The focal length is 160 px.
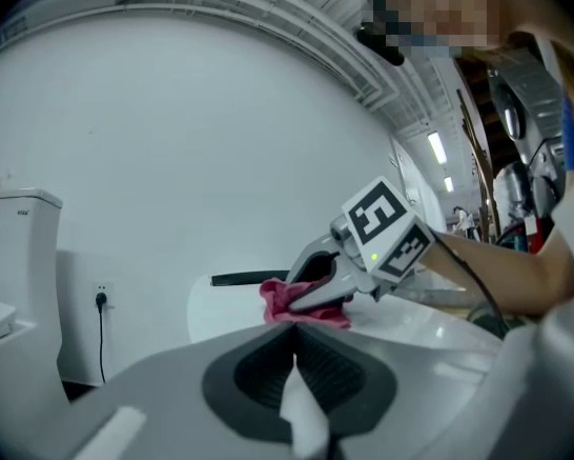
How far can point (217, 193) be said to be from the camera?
62.1 centimetres

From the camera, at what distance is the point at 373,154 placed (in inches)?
60.70

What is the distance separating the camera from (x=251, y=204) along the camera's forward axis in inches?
27.27

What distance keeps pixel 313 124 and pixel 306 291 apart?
4.063 ft

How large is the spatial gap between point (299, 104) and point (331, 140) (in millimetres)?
368

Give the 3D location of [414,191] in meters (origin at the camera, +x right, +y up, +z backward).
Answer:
(2.151, 0.695, -2.238)

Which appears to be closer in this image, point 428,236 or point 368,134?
point 428,236

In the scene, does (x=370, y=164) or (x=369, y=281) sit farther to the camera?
(x=370, y=164)

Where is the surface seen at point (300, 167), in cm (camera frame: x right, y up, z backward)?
(7.5, 36.1, -89.4)

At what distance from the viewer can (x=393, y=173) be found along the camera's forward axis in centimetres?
179.4

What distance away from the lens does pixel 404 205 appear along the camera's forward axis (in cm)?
11.4

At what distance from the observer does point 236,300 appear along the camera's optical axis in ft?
0.848

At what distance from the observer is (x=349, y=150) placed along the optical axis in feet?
4.125

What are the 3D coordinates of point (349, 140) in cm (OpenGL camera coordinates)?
(56.2, 82.2, -130.1)

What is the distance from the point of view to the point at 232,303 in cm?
24.3

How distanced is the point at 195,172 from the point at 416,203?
2.990 metres

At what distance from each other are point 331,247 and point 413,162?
3887mm

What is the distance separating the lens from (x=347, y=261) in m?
0.175

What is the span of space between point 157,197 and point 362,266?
26.49 inches

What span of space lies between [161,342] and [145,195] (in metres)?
0.528

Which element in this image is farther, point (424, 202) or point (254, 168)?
point (424, 202)

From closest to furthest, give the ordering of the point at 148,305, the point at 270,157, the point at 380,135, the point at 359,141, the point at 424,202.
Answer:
the point at 148,305
the point at 270,157
the point at 359,141
the point at 380,135
the point at 424,202

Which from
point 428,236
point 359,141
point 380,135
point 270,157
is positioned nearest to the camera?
point 428,236
